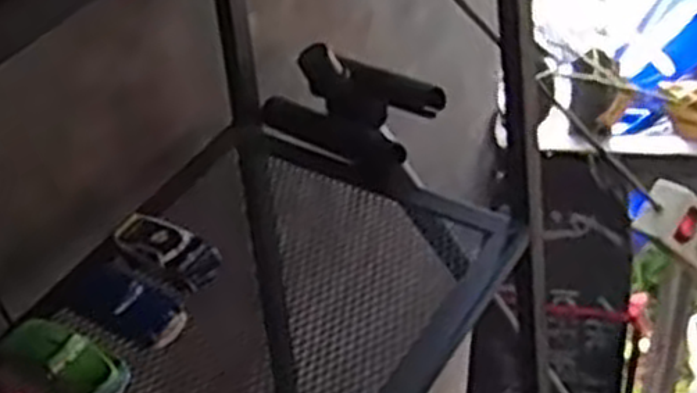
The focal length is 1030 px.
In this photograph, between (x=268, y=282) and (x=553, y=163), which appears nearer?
(x=268, y=282)

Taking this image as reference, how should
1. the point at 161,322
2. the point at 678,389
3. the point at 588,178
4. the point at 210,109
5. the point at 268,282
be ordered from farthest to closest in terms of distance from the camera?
the point at 678,389 > the point at 588,178 > the point at 268,282 > the point at 210,109 > the point at 161,322

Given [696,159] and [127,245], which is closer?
[127,245]

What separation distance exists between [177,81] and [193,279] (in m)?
0.177

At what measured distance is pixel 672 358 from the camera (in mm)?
1645

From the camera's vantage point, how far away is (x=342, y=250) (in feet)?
3.436

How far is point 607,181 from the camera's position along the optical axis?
1.336m

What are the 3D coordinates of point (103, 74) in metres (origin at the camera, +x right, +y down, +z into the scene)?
(-0.171, -0.085, 0.710)

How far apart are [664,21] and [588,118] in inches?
42.63

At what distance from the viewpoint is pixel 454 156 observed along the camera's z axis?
1152 mm

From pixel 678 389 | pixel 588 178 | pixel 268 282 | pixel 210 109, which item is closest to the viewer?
pixel 210 109

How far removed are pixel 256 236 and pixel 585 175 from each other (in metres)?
0.607

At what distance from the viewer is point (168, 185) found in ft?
2.689

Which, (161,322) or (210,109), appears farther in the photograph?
(210,109)

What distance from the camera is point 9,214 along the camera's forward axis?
654mm

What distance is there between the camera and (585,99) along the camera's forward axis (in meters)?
1.302

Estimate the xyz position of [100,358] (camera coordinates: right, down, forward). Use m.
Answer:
(-0.146, 0.096, 0.605)

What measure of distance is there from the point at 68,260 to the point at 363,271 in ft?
1.308

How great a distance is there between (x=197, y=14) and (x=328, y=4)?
0.611 feet

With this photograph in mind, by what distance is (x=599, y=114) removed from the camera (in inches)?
50.93

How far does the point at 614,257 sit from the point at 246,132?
0.743 metres

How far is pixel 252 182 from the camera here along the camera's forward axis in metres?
0.853

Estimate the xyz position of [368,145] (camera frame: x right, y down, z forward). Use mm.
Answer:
(15, -38, 758)
